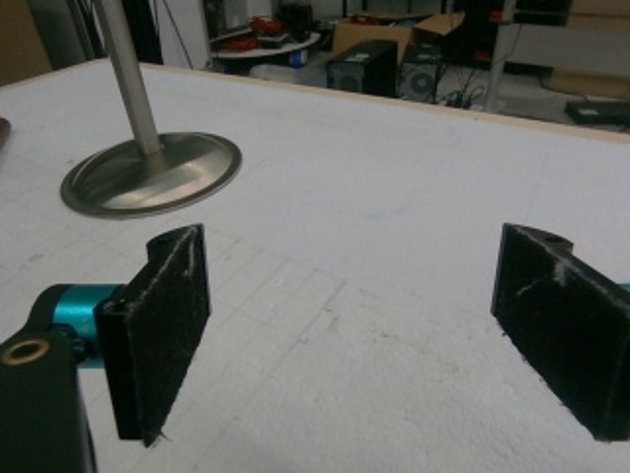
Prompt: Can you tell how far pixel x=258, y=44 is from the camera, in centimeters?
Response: 285

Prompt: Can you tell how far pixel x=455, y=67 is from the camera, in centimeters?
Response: 263

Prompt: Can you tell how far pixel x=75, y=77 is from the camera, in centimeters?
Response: 61

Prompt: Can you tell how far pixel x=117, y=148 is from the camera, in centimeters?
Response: 38

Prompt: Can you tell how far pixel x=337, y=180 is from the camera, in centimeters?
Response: 33

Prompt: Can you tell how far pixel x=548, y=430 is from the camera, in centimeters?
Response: 16

